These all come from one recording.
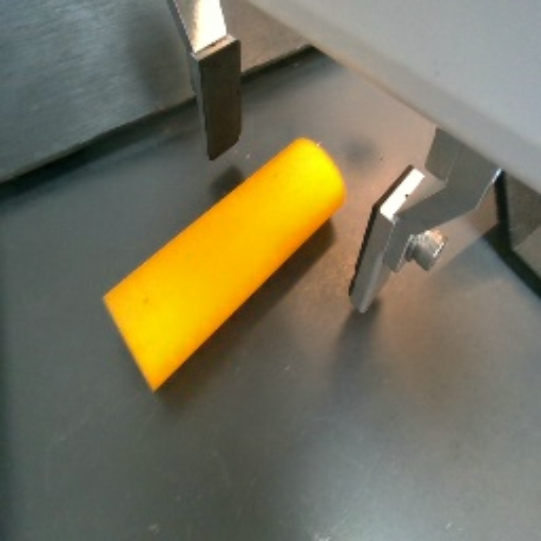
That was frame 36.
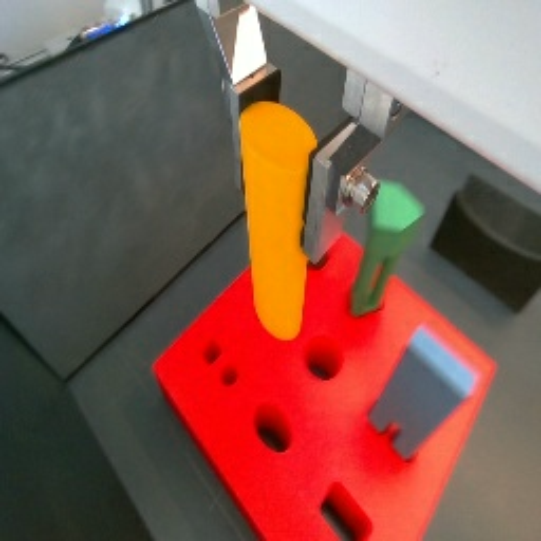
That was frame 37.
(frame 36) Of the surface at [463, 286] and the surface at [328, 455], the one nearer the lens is the surface at [328, 455].
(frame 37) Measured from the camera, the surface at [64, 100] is 34 centimetres away.
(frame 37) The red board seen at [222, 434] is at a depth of 28 centimetres.
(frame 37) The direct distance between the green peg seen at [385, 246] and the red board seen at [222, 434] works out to 18 centimetres.
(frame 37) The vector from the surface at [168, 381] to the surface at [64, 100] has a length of 24 centimetres.
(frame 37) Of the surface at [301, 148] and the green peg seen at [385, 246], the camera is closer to the surface at [301, 148].
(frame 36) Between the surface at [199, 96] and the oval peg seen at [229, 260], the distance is 6 centimetres.
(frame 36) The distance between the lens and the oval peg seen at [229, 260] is 12 centimetres.
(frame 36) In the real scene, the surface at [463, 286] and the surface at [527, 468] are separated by 5 centimetres, point to point.
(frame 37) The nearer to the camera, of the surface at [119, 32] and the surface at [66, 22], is the surface at [119, 32].
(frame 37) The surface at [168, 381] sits 30 centimetres from the camera.
